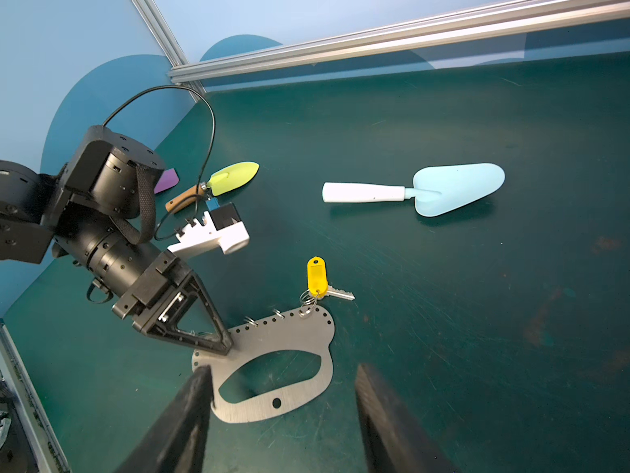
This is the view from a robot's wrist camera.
<question>What's the range from the camera to the light blue toy shovel seen at <436, 191>? Roughly is fine.</question>
<answer>approximately 0.32 metres</answer>
<question>What's the sideways correction so the jaws line up with the light blue toy shovel seen at <436, 191>? Roughly is fine.</question>
<answer>0.19 metres to the right</answer>
<question>How far left/right must the TCP travel to sit in line with the keys seen at <317, 275>? Roughly is fine.</question>
<answer>0.05 metres to the right</answer>
<question>What distance separates the keys seen at <317, 275> from the camera? Roughly is fine.</question>
<answer>approximately 0.32 metres</answer>
